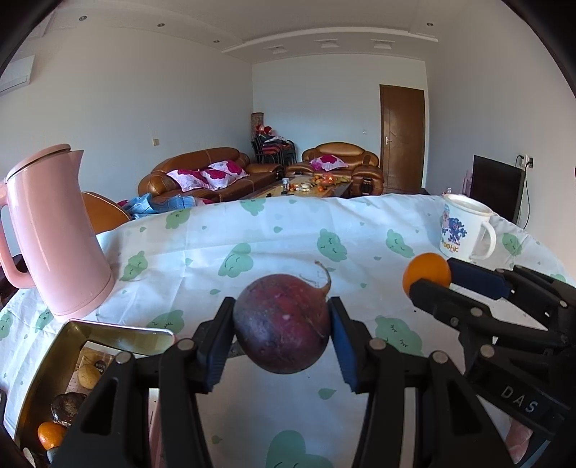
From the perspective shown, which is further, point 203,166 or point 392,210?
point 203,166

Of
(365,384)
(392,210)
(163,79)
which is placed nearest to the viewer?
(365,384)

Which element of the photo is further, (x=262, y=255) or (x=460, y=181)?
(x=460, y=181)

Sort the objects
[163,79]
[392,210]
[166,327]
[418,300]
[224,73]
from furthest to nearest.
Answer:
[224,73] > [163,79] > [392,210] > [166,327] > [418,300]

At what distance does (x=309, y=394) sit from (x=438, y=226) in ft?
1.270

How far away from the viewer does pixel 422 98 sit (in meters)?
2.757

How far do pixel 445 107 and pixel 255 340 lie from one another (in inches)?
152.13

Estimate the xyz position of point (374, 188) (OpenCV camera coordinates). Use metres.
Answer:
(1.355, -0.847, 2.949)

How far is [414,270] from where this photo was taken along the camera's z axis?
0.123 m

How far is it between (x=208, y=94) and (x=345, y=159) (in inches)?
99.65

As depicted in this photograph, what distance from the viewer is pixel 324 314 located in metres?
0.098

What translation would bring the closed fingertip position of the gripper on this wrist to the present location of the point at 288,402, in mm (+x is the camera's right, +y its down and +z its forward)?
(5, 83, 5)

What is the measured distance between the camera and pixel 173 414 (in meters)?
0.042

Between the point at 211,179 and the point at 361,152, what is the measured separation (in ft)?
8.266

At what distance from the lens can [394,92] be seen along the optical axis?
115.41 inches

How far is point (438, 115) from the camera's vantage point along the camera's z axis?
2447mm

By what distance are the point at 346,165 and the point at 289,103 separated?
6.037 feet

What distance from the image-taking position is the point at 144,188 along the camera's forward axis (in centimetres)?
206.8

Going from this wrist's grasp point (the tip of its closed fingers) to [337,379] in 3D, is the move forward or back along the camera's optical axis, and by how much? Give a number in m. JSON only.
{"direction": "forward", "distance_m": 0.020}

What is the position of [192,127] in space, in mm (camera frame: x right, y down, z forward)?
(-1331, -1762, 2723)

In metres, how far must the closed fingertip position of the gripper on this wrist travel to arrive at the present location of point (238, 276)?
0.166

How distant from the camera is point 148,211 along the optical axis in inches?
43.93

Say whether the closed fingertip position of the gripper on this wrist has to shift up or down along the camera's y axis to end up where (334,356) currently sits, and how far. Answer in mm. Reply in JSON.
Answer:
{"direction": "down", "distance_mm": 61}

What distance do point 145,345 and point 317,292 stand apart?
16.3cm

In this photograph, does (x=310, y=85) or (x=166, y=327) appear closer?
(x=166, y=327)

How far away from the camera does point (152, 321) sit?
0.674 ft

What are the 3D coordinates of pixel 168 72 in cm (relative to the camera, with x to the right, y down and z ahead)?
(-155.3, -238.1, 200.2)
